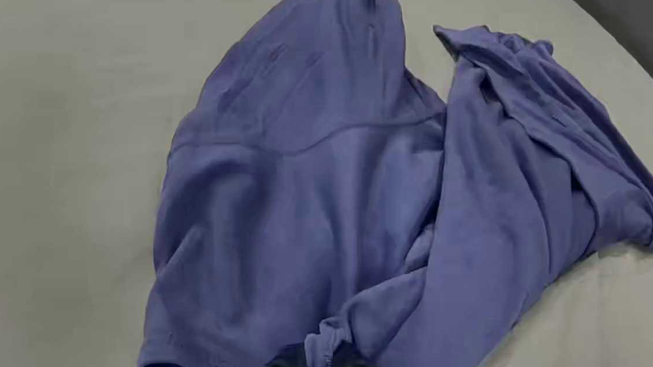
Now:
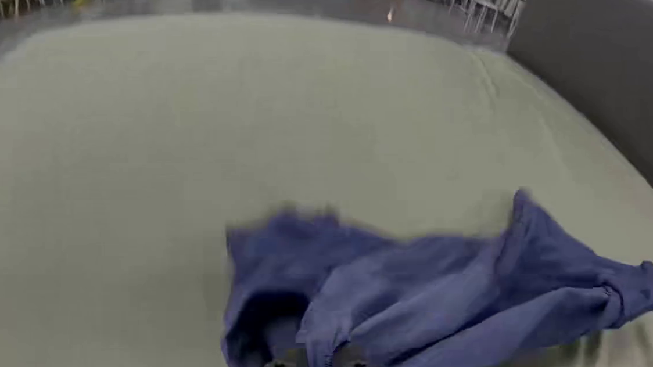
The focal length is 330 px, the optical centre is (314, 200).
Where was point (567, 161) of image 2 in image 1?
[553, 14]
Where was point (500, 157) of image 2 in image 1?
out of view
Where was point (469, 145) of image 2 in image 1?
out of view
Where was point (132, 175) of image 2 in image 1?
out of view
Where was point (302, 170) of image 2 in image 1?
out of view
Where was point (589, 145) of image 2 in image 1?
[577, 16]
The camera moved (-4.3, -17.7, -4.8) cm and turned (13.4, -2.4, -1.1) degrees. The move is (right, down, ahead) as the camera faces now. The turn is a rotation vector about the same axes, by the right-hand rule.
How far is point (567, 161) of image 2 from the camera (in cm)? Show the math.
Same point in image 1: (553, 14)
Lens distortion: too large to triangulate
Estimated depth: about 63.8 cm
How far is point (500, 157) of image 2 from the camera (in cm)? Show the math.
Same point in image 1: out of view, so can't triangulate
Estimated depth: about 58.8 cm
